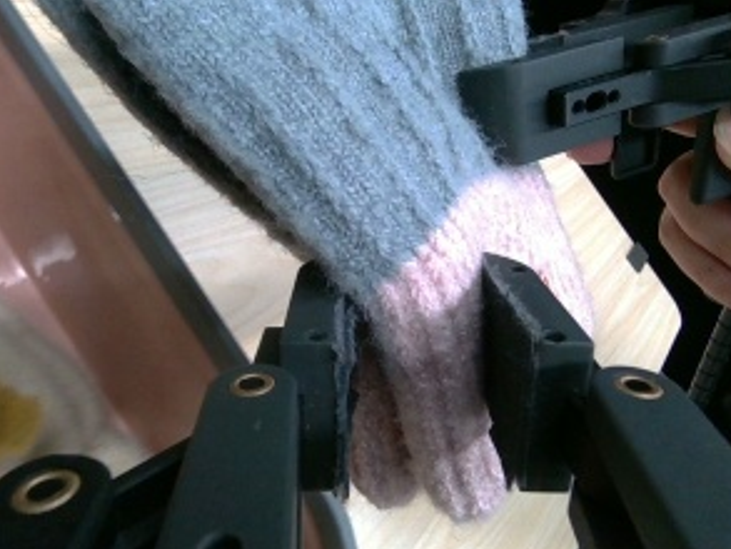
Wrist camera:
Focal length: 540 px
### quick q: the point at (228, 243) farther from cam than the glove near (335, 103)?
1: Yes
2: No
1

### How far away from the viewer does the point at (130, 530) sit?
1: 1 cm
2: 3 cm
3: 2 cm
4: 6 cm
4

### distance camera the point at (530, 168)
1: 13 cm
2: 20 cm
1

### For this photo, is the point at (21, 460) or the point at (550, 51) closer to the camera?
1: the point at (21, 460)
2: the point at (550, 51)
2

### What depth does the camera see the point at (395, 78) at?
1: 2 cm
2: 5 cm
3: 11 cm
3

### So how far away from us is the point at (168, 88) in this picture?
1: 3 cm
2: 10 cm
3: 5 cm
2

